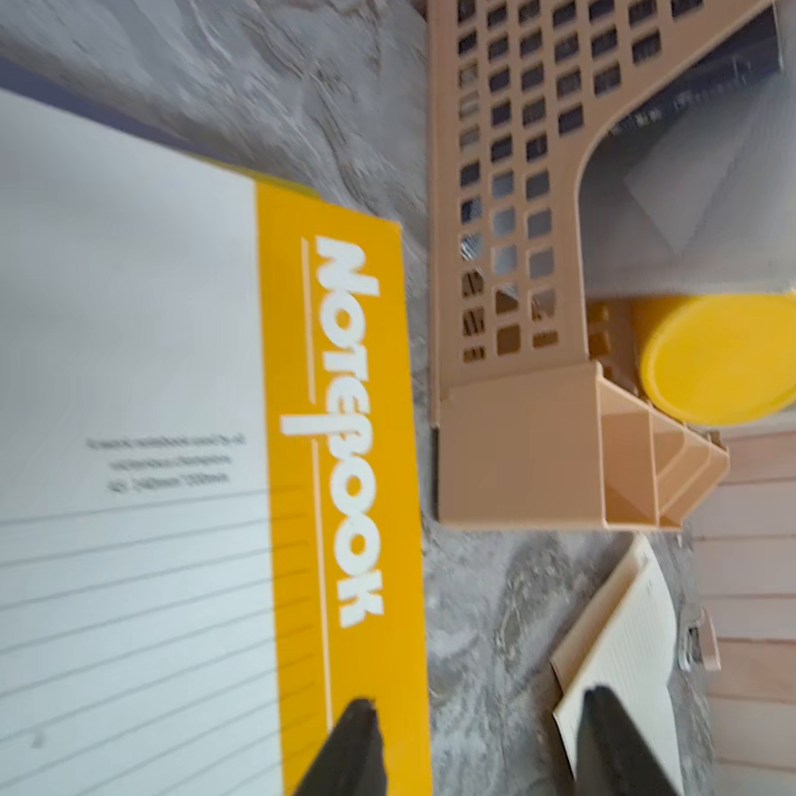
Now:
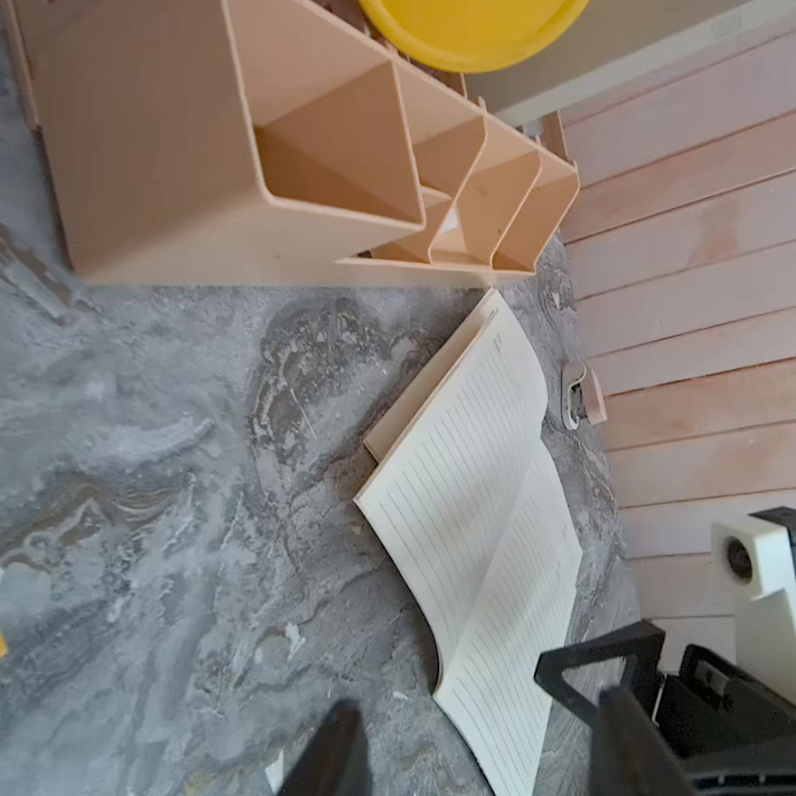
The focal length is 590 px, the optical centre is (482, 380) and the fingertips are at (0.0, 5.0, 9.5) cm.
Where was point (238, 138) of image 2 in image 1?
[592, 489]
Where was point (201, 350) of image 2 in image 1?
[478, 576]
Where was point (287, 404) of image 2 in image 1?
[514, 623]
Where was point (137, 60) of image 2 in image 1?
[525, 418]
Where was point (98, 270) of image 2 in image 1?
[453, 523]
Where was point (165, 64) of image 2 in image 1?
[546, 428]
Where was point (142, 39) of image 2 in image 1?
[532, 409]
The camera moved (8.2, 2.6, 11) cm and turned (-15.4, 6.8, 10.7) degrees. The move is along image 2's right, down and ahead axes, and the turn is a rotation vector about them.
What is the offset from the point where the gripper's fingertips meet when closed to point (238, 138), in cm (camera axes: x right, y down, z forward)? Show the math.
Same point in image 1: (592, 489)
Lens distortion: small
Corrected for the turn = (592, 489) rotated by (15.4, -6.8, -10.7) degrees = (523, 314)
Disparity in x = 523 - 238 = 285 px
Pixels from centre = 523 - 482 = 41 px
Depth = (focal length × move right - pixels from centre × move ahead) / disparity = (590 × 8.2 - 41 × 11) / 285 = (4838 - 451) / 285 = 4387 / 285 = 15.4 cm
Right of the camera ≈ -6.4 cm
Down from the camera ≈ -5.9 cm
Offset = (right, down, depth) - fingertips = (-6.4, -5.9, 15.4) - (0.0, 5.0, 9.5) = (-6.4, -10.9, 5.9) cm
Between the fingers? no
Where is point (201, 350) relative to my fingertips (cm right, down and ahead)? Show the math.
Same point in image 1: (478, 576)
Lens distortion: small
Corrected for the turn = (478, 576) rotated by (15.4, -6.8, -10.7) degrees = (430, 416)
Disparity in x = 430 - 201 = 229 px
Pixels from centre = 430 - 482 = -52 px
Depth = (focal length × move right - pixels from centre × move ahead) / disparity = (590 × 8.2 - (-52) × 11) / 229 = (4838 - (-572)) / 229 = 5410 / 229 = 23.6 cm
Right of the camera = (x - centre x) × depth / focal length = (201 - 482) × 23.6 / 590 = -11.2 cm
Down from the camera = (y - centre y) × depth / focal length = (350 - 380) × 23.6 / 590 = -1.2 cm
Offset = (right, down, depth) - fingertips = (-11.2, -1.2, 23.6) - (0.0, 5.0, 9.5) = (-11.2, -6.2, 14.1) cm
Between the fingers? no
